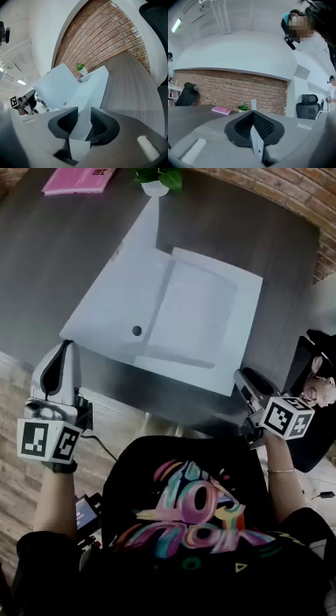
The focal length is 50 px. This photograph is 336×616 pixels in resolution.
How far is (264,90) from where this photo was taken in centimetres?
83.6

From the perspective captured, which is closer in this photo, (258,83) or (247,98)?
(247,98)

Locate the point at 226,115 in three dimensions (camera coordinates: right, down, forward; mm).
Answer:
(-301, 379, 493)

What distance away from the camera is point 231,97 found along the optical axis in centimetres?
78.0

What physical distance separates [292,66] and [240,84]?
1.009m

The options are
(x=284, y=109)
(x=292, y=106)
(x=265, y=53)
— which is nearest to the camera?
(x=292, y=106)

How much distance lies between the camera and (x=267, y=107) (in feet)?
2.480

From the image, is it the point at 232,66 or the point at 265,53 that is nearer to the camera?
the point at 232,66

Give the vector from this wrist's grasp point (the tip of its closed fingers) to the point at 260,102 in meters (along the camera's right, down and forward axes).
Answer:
(0.125, 0.254, 0.666)

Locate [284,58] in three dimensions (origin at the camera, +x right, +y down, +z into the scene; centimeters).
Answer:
(69.0, -54.1, 88.9)

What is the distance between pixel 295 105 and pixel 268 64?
2.660 ft

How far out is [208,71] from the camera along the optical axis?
2.953 ft

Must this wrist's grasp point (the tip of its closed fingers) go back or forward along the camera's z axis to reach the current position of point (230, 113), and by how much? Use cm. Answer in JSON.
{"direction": "forward", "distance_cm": 46.6}

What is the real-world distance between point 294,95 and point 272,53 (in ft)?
3.027

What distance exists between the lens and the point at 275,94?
2.693 ft

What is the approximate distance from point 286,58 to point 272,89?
0.782m

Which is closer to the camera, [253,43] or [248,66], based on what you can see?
[248,66]

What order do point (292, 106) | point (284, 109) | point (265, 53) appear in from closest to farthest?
point (292, 106) → point (284, 109) → point (265, 53)

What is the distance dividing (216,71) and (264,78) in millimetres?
994

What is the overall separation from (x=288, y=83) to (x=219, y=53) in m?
1.572

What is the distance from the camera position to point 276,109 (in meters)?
0.743

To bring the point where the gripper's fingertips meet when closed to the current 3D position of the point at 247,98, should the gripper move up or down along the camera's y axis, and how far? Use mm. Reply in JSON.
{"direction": "down", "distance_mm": 189}

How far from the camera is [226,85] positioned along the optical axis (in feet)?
2.734

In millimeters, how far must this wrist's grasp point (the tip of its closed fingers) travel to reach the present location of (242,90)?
731

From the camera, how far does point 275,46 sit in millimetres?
994

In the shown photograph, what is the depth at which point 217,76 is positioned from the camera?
87.3 centimetres

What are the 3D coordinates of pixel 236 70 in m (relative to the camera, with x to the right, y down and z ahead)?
(-0.261, -0.235, 0.794)
